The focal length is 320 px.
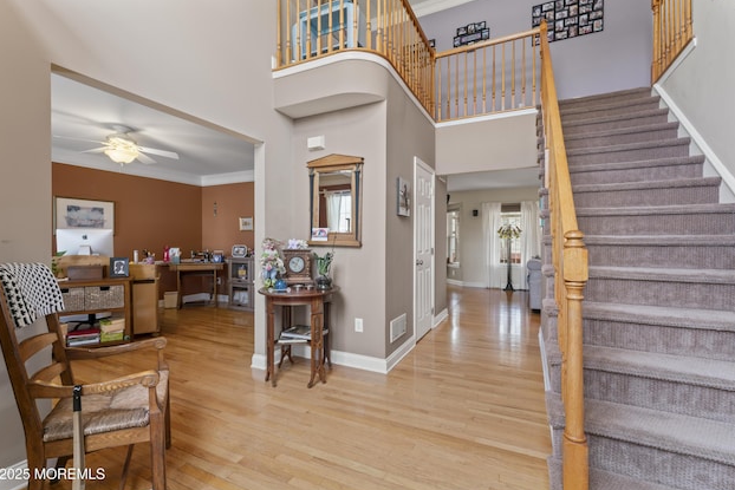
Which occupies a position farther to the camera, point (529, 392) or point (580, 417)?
point (529, 392)

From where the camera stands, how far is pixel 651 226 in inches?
83.1

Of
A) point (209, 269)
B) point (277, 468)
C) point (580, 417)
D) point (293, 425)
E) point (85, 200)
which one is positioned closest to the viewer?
point (580, 417)

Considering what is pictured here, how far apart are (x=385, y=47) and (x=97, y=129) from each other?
3.78 metres

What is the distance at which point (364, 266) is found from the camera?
2.96 m

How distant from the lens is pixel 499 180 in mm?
6048

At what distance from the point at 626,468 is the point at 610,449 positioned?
85 millimetres

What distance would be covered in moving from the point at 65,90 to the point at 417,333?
4225mm

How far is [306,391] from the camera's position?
2.51 metres

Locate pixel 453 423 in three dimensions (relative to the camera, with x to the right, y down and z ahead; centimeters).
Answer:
(55, 115, 207)

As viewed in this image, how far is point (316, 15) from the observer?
3.11m

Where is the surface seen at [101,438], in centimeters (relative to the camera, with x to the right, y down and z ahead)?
(-106, 77, 127)

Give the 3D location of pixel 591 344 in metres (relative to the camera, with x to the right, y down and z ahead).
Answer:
(1.16, 0.52, 1.68)

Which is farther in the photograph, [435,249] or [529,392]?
[435,249]

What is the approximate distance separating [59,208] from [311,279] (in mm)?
4458

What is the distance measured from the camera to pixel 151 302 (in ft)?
13.4

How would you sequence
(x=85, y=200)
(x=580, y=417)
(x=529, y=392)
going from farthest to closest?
1. (x=85, y=200)
2. (x=529, y=392)
3. (x=580, y=417)

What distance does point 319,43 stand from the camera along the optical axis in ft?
8.90

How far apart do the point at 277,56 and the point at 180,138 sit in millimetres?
2246

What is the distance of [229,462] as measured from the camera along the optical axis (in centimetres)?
171

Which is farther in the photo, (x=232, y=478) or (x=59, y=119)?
(x=59, y=119)

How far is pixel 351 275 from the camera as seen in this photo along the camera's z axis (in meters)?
3.01

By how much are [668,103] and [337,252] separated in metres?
3.29
